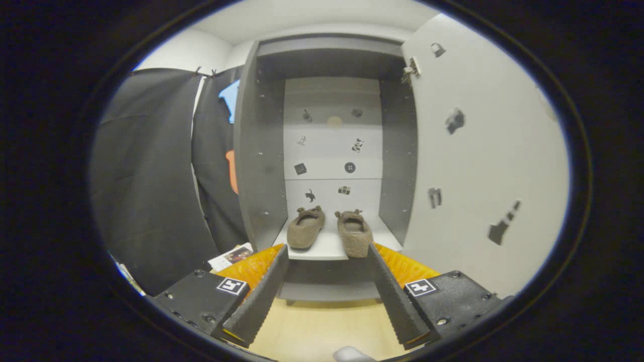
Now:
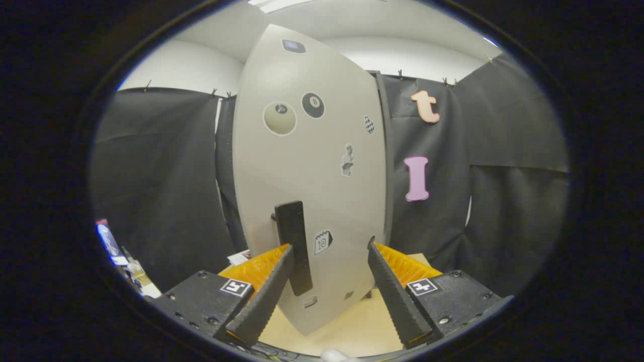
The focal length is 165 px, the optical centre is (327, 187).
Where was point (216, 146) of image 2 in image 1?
[194, 128]
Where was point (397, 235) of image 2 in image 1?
hidden
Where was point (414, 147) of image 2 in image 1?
hidden
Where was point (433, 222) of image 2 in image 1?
hidden
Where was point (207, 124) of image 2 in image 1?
[185, 105]
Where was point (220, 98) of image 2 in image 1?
[203, 76]
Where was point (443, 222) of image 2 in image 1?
hidden
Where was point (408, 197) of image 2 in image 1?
hidden
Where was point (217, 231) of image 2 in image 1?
[195, 226]
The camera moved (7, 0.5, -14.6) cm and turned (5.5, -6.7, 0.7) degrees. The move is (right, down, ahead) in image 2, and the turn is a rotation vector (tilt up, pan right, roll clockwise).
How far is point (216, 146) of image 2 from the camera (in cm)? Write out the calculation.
Match in image 1: (194, 128)
Lens distortion: too large to triangulate
Depth ≈ 103.1 cm
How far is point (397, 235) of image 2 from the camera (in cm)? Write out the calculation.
Match in image 1: hidden, so can't triangulate
Depth ≈ 101.0 cm
